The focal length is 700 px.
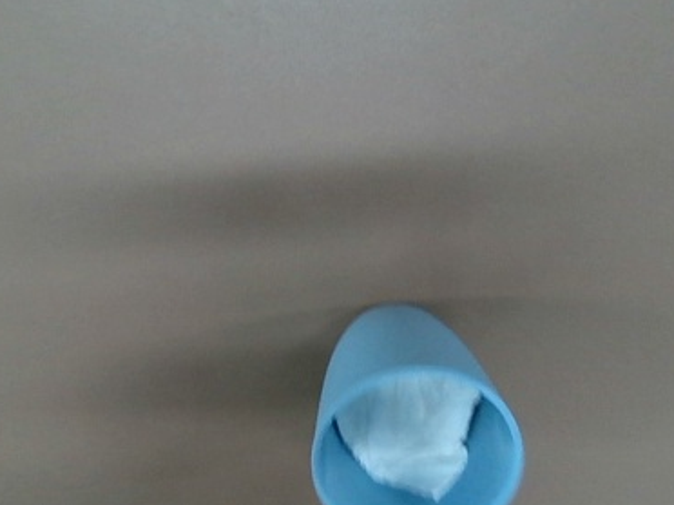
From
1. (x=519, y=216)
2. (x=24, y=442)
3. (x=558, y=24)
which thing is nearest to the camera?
(x=558, y=24)

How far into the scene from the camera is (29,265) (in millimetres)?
338

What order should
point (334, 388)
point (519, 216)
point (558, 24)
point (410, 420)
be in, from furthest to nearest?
point (519, 216) > point (558, 24) > point (410, 420) > point (334, 388)

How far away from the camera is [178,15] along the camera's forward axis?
0.311 m

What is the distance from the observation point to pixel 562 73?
32.4 centimetres

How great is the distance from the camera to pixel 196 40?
314mm

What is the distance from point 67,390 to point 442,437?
19.5cm

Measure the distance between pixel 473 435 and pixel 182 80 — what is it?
204mm

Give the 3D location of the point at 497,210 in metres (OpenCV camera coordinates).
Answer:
(0.075, -0.019, 0.339)

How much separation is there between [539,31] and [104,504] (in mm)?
326

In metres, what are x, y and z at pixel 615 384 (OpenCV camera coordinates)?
(0.144, 0.069, 0.366)

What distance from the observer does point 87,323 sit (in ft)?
1.138

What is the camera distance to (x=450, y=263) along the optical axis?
13.60 inches

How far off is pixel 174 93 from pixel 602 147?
7.71 inches

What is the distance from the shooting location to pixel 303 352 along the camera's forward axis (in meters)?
0.355

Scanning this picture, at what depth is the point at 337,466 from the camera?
297mm

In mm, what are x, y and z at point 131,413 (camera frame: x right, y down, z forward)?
(-109, 86, 361)

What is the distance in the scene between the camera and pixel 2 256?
1.103 ft

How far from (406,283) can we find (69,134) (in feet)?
0.568

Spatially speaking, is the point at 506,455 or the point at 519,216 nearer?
the point at 506,455

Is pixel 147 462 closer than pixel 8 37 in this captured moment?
No

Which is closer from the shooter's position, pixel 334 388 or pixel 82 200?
pixel 334 388

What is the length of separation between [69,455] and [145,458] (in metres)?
0.042
